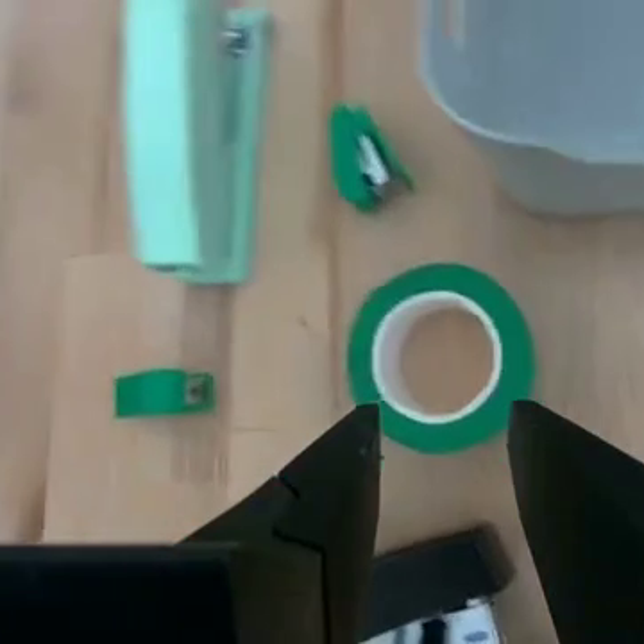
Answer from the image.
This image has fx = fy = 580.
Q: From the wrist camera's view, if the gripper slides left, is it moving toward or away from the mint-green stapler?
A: Toward
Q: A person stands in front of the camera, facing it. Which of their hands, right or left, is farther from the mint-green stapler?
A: Left
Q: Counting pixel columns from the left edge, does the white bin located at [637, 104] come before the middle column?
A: No
